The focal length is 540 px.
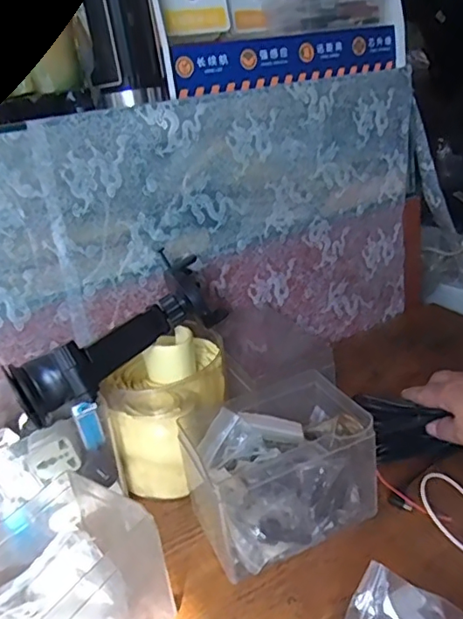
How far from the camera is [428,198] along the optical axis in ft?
2.388

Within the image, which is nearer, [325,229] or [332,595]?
[332,595]

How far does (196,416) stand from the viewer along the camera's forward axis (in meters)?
0.475

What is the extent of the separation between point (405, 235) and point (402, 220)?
2.7 cm

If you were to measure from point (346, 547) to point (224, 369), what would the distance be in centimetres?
18.3

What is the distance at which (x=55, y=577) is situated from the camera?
1.221 ft

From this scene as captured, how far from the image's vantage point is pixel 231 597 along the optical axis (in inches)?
16.12

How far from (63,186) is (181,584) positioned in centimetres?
35.3

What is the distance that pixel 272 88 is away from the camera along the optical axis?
23.06 inches

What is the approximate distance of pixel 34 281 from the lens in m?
0.513

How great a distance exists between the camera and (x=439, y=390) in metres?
0.470

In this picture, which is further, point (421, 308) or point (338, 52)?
point (421, 308)

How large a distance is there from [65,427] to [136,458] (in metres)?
0.068

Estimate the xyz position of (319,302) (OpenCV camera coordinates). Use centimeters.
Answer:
(11.2, -1.0, 69.1)

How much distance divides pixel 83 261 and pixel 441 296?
558 mm

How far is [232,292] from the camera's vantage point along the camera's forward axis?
0.624 meters

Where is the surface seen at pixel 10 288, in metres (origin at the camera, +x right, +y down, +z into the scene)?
(-0.204, -0.020, 0.505)

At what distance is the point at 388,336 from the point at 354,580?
1.249ft

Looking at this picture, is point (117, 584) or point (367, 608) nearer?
point (367, 608)

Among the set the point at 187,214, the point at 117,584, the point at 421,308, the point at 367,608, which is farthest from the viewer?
the point at 421,308

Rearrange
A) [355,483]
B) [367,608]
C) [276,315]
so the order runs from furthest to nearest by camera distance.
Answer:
1. [276,315]
2. [355,483]
3. [367,608]

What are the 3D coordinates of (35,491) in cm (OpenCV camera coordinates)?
(-16.4, 15.2, 46.7)

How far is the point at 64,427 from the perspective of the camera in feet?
1.540
